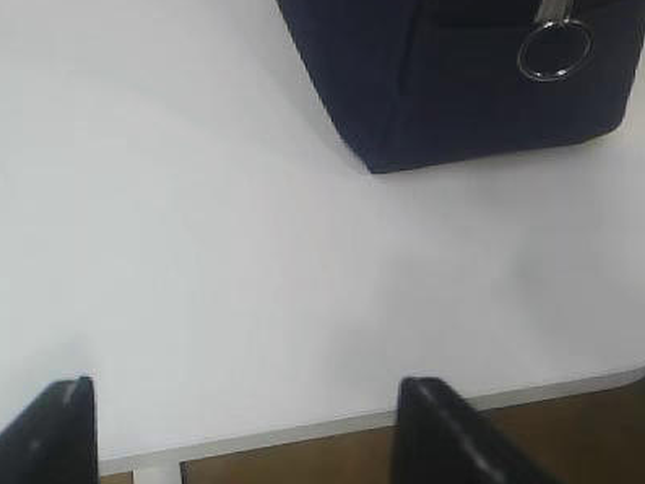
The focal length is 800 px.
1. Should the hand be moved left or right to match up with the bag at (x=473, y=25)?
right
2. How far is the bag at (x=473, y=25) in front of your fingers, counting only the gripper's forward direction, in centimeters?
28.9
